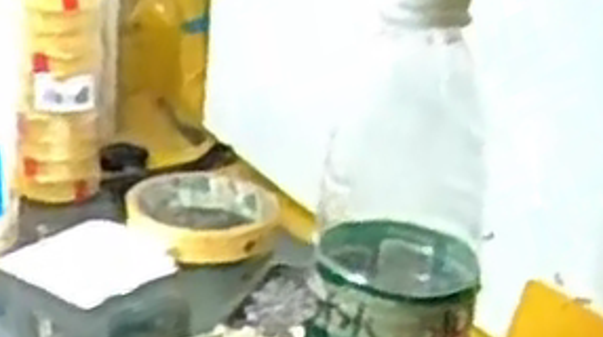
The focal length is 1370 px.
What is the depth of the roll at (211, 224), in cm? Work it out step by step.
Edge pixels: (126, 218), (280, 218)
Actual size ≈ 9.1 cm
Apparent size = 280 - 126 = 154 px
Distance = focal length · actual size / apparent size = 1370 · 9.1 / 154 = 81.0 cm
